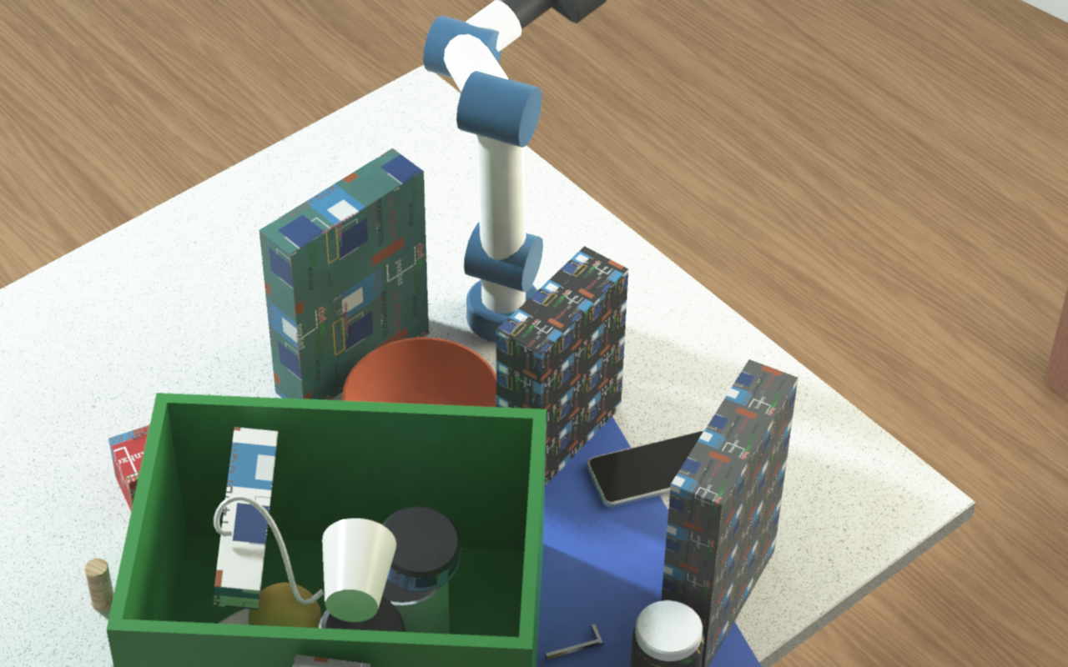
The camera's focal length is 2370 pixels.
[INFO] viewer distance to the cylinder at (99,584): 2.47 metres
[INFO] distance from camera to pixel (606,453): 2.67 metres
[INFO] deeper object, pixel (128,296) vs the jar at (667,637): pixel (128,296)
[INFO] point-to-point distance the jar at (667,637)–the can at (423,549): 0.26 metres
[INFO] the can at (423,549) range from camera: 2.38 metres
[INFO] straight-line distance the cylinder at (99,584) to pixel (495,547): 0.42 metres
